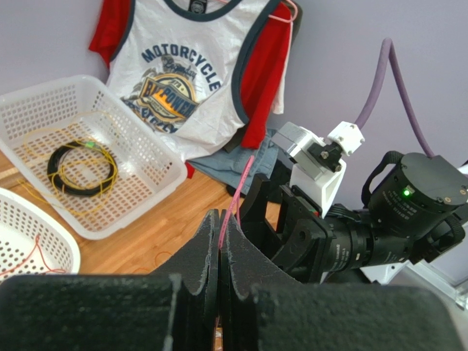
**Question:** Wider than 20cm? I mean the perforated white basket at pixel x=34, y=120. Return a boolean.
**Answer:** True

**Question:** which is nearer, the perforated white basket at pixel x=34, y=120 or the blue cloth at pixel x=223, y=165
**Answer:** That's the perforated white basket.

